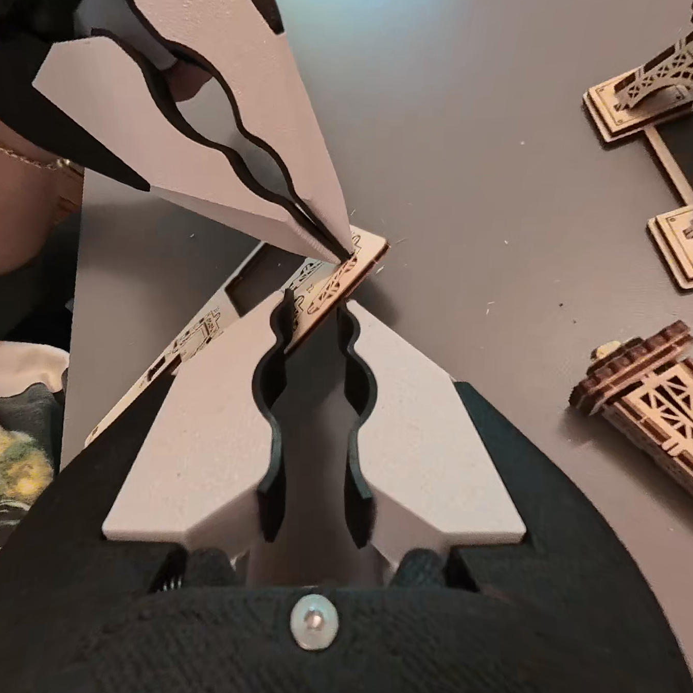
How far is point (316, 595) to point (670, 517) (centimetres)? 10.3 centimetres
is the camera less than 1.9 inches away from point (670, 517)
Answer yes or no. no
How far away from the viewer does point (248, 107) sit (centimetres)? 11.4 centimetres
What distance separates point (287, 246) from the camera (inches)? 5.4 inches
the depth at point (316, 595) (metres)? 0.053 metres
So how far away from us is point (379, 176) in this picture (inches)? 7.5 inches
